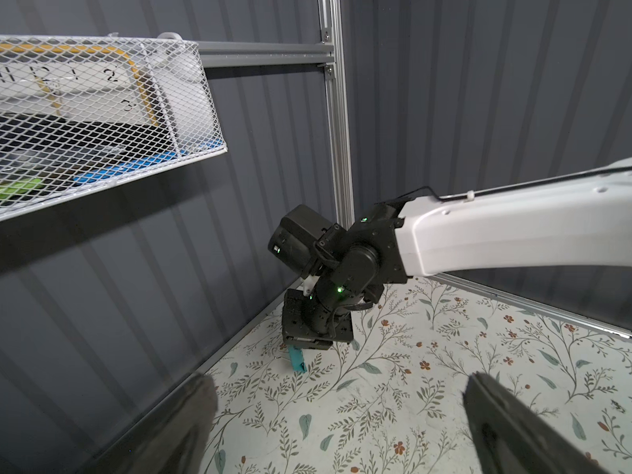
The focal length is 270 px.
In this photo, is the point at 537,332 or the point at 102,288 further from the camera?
the point at 537,332

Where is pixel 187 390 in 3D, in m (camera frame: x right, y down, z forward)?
(-0.039, 0.044, 0.086)

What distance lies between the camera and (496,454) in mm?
76

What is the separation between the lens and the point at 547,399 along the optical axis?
0.36 metres

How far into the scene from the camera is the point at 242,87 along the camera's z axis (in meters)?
0.47

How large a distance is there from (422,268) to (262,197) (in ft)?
1.31

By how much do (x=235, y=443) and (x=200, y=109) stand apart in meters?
0.41

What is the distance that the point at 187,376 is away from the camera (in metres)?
0.52

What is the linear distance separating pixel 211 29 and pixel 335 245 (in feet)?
1.21

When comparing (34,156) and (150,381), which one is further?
(150,381)

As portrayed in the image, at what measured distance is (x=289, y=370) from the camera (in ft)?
1.53

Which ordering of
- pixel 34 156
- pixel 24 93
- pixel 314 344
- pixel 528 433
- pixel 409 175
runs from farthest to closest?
pixel 409 175 > pixel 314 344 > pixel 24 93 > pixel 34 156 > pixel 528 433

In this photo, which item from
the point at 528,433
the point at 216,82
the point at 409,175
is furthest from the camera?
the point at 409,175

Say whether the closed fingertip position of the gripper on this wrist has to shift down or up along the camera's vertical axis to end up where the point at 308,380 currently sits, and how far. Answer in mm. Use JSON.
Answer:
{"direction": "down", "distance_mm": 173}

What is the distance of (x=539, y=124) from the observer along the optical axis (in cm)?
43.3

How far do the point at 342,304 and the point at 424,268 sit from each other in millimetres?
111

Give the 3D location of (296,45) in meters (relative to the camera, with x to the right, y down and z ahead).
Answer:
(-0.035, -0.347, 0.518)

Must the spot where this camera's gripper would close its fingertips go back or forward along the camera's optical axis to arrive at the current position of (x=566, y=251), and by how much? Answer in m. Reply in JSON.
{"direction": "forward", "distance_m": 0.079}

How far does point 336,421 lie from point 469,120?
551 mm

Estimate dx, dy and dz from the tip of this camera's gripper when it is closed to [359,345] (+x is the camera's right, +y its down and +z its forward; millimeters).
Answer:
(74, 136, 389)

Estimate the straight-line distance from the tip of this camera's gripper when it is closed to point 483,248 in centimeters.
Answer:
17.1

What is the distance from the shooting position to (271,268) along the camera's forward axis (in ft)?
2.05

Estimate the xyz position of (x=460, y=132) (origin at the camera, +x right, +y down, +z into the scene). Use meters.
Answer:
(0.295, -0.199, 0.516)

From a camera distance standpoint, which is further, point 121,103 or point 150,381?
point 150,381

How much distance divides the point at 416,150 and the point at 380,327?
374mm

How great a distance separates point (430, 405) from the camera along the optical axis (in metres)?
0.38

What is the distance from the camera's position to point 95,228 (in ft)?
1.19
